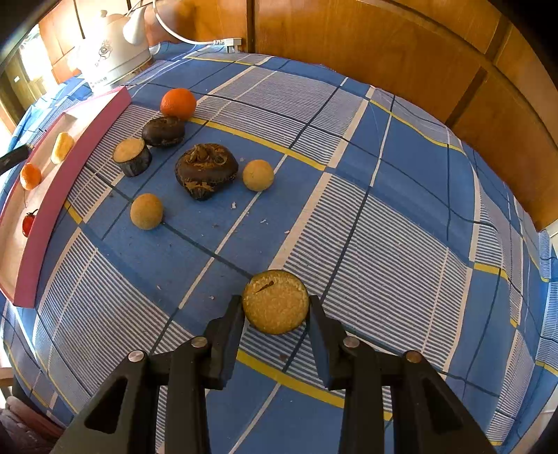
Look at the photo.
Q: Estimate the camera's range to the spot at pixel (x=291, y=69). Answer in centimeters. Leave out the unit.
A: 24.1
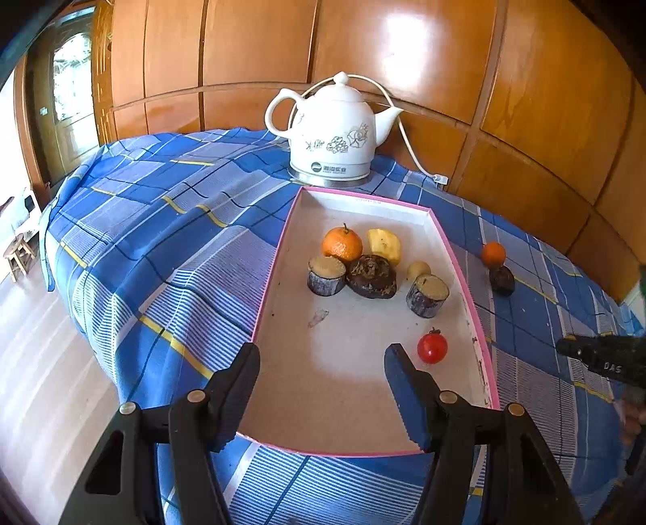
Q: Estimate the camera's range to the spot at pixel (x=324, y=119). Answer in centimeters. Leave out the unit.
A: 32.4
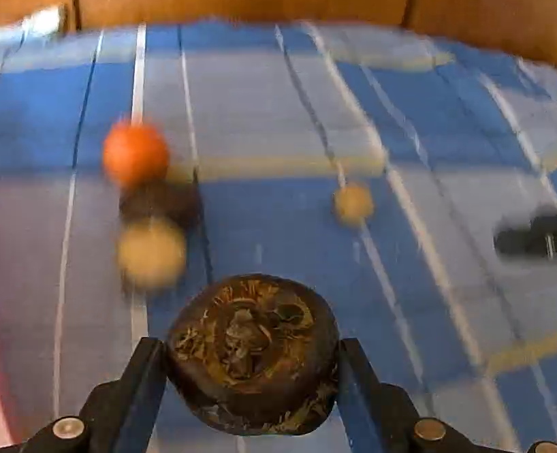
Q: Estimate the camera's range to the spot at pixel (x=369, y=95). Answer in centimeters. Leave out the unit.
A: 35.6
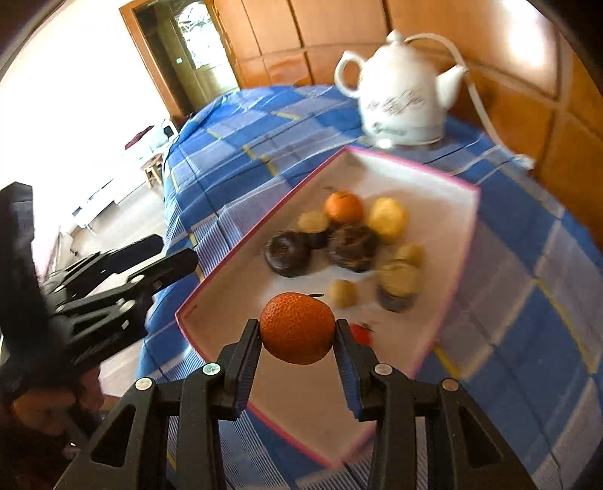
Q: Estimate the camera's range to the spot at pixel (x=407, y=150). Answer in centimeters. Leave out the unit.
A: 30.9
